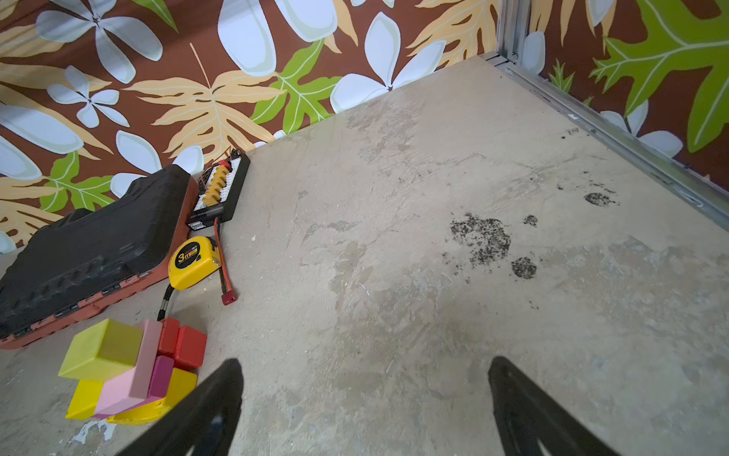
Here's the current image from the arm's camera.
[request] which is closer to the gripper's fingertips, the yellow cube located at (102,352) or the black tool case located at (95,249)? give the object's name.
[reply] The yellow cube.
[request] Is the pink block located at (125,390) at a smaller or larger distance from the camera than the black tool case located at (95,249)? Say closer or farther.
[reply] Closer.
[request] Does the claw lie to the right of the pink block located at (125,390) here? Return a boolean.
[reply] True
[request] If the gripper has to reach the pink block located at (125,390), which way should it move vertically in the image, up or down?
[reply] Down.
